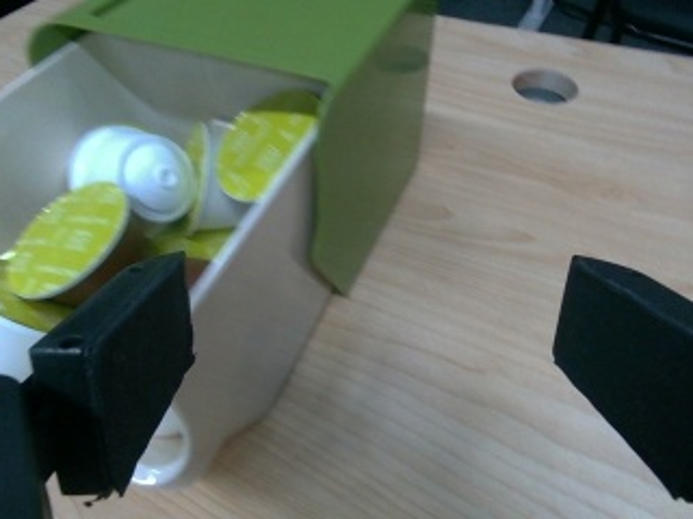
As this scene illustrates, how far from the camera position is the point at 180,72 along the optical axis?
0.691 ft

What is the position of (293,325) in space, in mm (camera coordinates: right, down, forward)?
(-24, 29, 210)

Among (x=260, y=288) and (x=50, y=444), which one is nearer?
(x=50, y=444)

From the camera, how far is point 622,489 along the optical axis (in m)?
0.196

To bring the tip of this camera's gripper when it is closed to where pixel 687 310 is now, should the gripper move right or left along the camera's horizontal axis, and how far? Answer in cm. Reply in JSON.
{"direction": "right", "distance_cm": 4.6}

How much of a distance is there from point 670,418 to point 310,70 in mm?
142

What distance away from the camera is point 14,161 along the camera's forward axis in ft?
0.642

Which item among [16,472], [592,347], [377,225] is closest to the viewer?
[16,472]

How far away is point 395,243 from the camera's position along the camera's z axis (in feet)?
0.920

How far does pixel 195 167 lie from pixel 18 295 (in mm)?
85

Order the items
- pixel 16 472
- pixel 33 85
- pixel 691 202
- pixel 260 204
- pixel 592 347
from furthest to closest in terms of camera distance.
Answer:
pixel 691 202
pixel 33 85
pixel 260 204
pixel 592 347
pixel 16 472

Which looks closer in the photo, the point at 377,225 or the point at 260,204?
the point at 260,204

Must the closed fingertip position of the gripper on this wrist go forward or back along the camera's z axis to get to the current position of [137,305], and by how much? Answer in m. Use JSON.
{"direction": "back", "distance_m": 0.044}

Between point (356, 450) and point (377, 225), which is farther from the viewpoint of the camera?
point (377, 225)

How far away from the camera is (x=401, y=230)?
287 millimetres

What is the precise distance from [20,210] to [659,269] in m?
0.325

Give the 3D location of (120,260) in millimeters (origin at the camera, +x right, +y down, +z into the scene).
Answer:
(-81, 0, 165)

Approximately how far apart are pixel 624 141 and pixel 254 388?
0.993ft

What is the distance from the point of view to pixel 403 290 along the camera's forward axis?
0.850ft

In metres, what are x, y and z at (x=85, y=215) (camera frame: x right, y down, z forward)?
(-0.098, -0.017, 0.171)

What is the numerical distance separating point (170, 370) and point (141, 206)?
0.132 metres

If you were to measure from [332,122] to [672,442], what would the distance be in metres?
0.129

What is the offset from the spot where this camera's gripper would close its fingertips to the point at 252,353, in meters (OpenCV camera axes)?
(-0.039, 0.029, 0.061)

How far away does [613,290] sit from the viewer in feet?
0.256

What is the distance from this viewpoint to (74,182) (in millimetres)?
195

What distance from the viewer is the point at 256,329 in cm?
16.9

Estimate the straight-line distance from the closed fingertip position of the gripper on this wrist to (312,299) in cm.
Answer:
11.2
